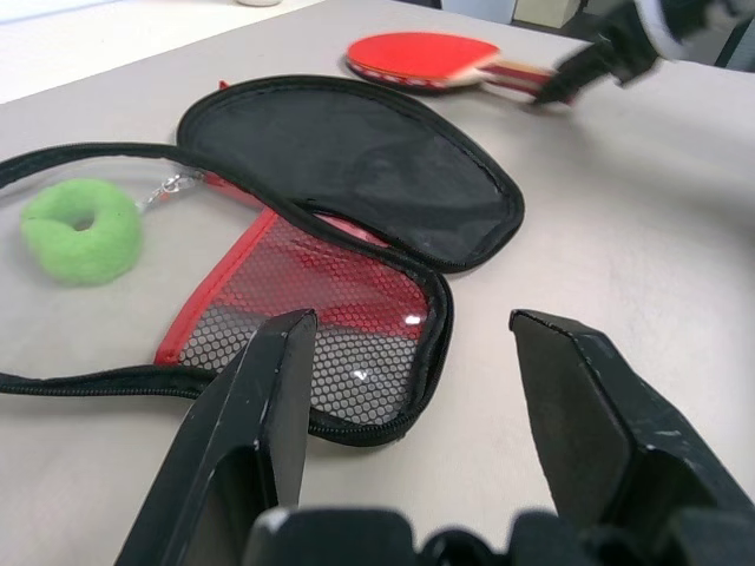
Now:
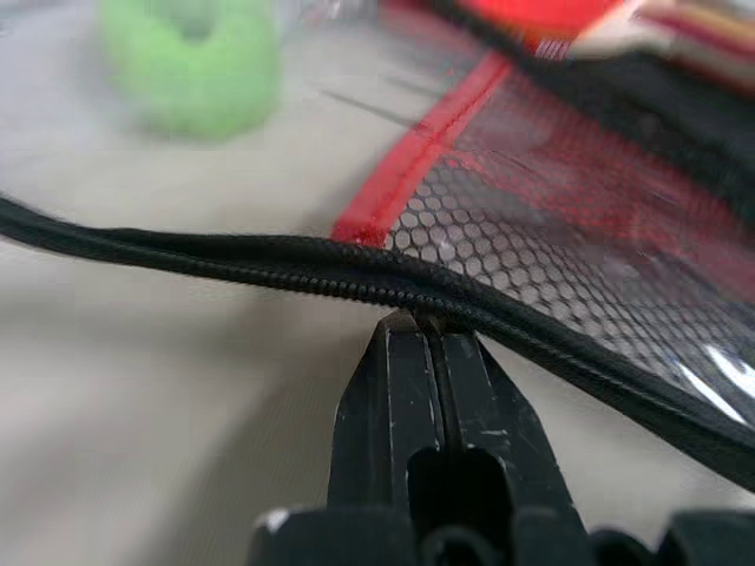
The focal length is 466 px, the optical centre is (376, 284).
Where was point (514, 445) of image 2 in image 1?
on the gripper
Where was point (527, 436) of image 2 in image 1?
on the gripper
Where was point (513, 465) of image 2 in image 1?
on the gripper
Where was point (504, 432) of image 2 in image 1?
on the gripper
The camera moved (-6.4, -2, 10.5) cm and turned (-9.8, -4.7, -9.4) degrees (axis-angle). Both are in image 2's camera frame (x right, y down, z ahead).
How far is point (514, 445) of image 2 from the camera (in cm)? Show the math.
In image 1: it moves with the camera, so can't triangulate
Depth by eye ~ 6.0 cm
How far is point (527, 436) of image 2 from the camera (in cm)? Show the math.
In image 1: it moves with the camera, so can't triangulate
Depth by eye ~ 6.2 cm
